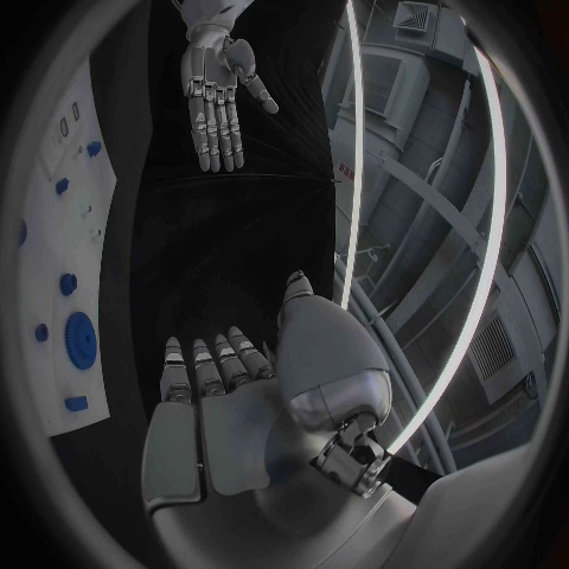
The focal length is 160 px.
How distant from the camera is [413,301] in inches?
63.35

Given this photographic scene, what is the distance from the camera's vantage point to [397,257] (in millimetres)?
1769
